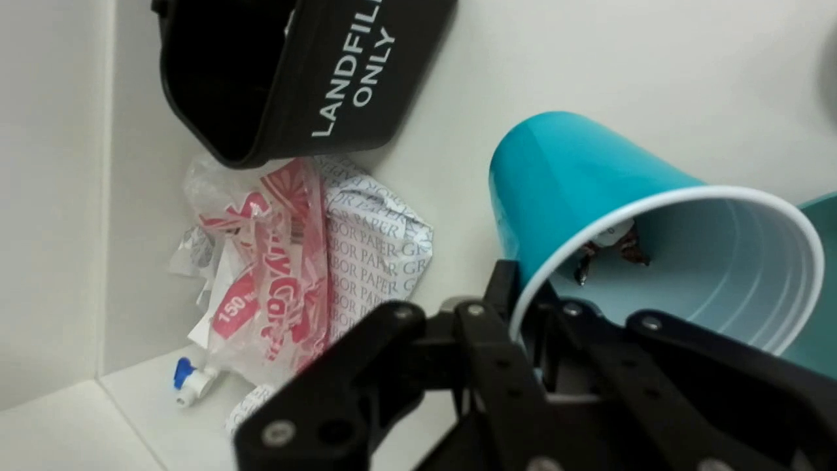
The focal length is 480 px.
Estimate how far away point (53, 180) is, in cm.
49.6
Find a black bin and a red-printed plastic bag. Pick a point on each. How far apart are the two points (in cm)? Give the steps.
Black bin: at (353, 79), depth ~ 34.6 cm
Red-printed plastic bag: at (268, 280), depth ~ 44.2 cm
Gap across the image ~ 18.0 cm
Depth gap = 44.2 - 34.6 = 9.6 cm
Straight-line distance = sqrt(gap across the image**2 + depth gap**2) = sqrt(18.0**2 + 9.6**2) = 20.4 cm
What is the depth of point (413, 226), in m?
0.441
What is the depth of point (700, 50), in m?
0.302
